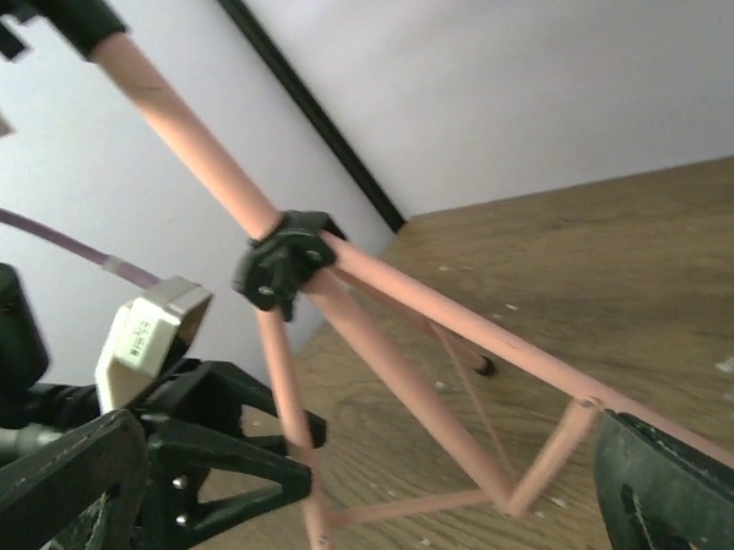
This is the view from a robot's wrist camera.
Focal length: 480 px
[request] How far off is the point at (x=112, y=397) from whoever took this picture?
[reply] It's 24.4 cm away.
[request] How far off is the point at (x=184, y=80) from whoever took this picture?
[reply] It's 79.3 cm away.
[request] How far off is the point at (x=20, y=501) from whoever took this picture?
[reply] It's 6.2 cm away.
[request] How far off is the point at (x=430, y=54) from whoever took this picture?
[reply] It's 66.7 cm away.
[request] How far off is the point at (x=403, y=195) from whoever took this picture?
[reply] It's 94.9 cm away.
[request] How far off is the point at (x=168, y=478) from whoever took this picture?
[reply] It's 22.5 cm away.
